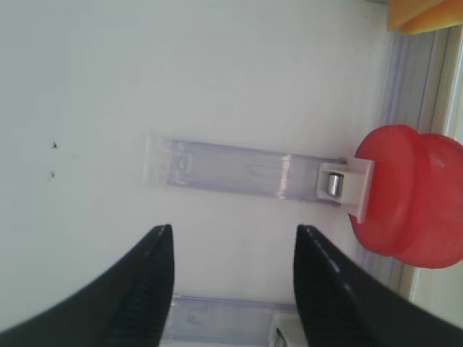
Prompt: The tomato slices at <409, 195> — left of the gripper or not?
Response: No.

Prompt: What's the approach-axis offset to the tomato slices at <409, 195> from the fingertips? A rough figure will do.
Response: About 6cm.

